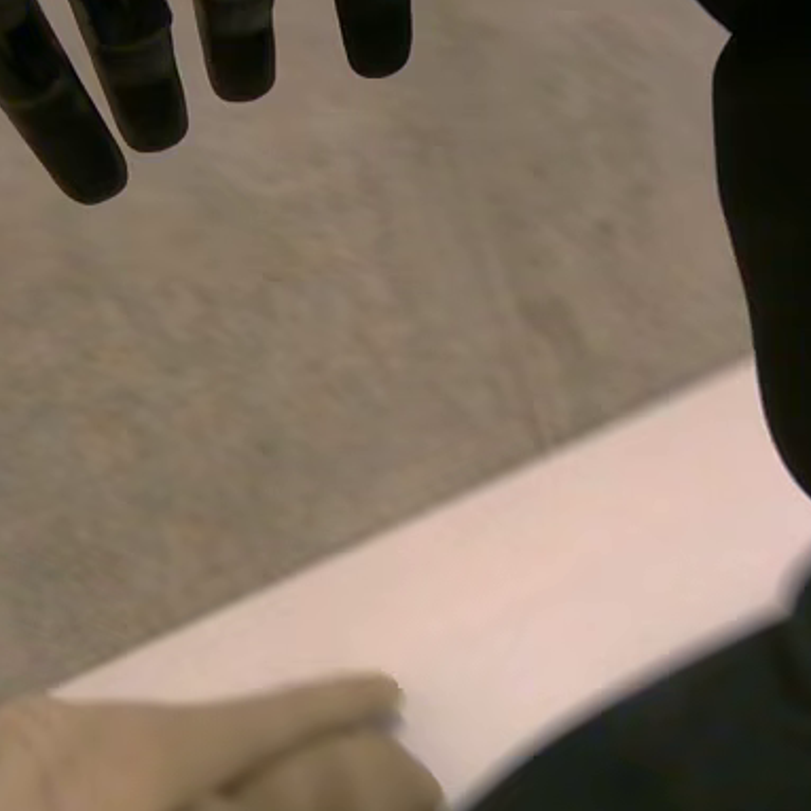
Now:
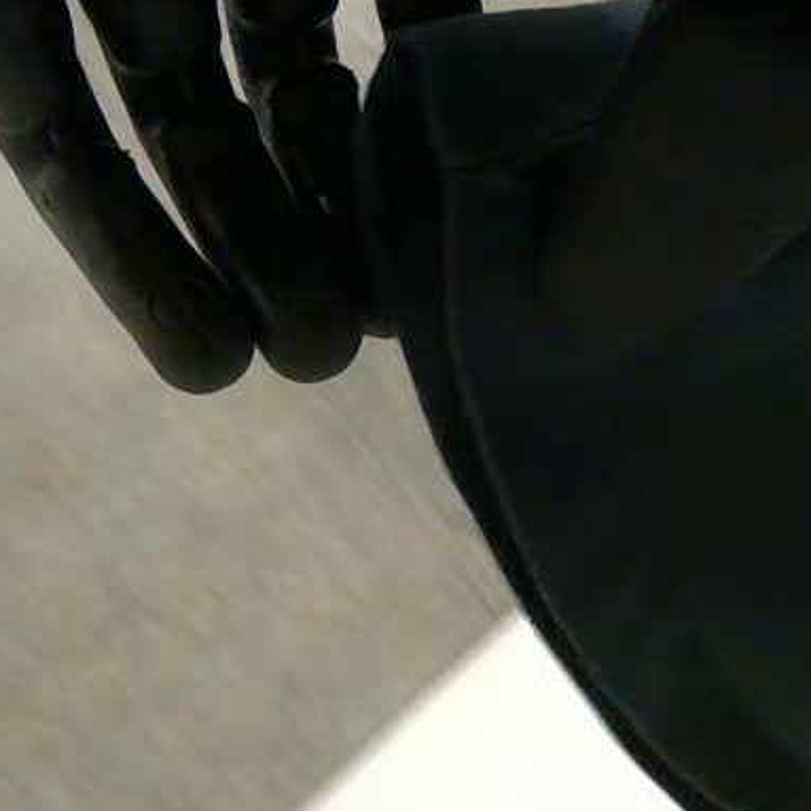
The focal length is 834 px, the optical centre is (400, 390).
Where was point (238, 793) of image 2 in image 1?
[167, 556]
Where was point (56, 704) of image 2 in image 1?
out of view
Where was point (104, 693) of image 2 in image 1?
[29, 380]
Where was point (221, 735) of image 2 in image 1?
[164, 480]
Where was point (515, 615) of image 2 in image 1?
[567, 450]
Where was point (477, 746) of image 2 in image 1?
[492, 582]
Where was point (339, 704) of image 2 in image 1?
[322, 488]
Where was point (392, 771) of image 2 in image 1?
[368, 585]
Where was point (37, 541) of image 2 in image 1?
out of view
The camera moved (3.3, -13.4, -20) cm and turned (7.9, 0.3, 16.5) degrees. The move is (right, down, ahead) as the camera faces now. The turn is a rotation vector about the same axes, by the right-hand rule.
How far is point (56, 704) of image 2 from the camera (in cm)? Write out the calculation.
In image 1: out of view, so can't triangulate
Depth by eye ≈ 74.1 cm
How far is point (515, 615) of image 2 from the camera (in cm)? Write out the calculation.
In image 1: (567, 450)
Lens distortion: small
With the camera's turn undone = (567, 450) rotated by (-7.9, -0.3, -16.5) degrees = (592, 515)
Parallax in y = 515 - 615 = -100 px
Pixels from centre = 515 - 390 = 125 px
Depth = (focal length × move down - pixels from centre × move ahead) / parallax = (834 × (-13.4) - 125 × (-20)) / (-100) = (-11175.6 - (-2500)) / (-100) = -8675.6 / (-100) = 86.8 cm
